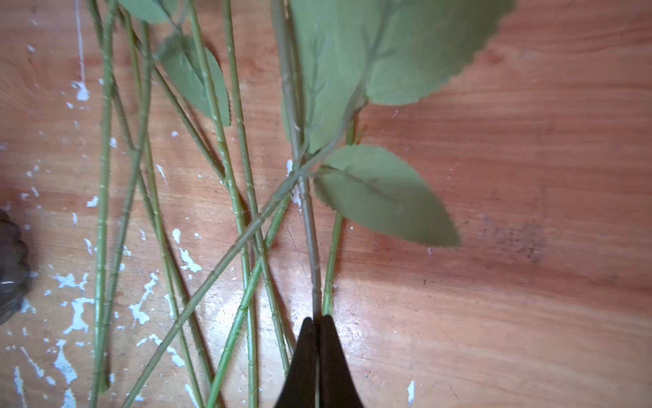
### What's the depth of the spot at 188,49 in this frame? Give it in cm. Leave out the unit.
14.6

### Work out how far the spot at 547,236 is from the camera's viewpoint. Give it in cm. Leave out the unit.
12.8

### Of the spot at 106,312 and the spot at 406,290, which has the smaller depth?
spot at 406,290

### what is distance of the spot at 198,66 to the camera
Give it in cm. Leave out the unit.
14.5

